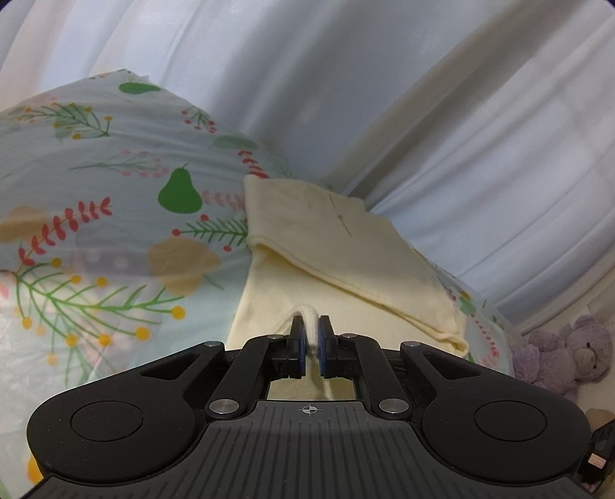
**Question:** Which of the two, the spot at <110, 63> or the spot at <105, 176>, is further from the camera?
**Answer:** the spot at <110, 63>

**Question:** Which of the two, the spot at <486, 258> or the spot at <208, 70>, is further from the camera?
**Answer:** the spot at <486, 258>

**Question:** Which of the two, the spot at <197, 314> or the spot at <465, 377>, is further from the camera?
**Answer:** the spot at <197, 314>

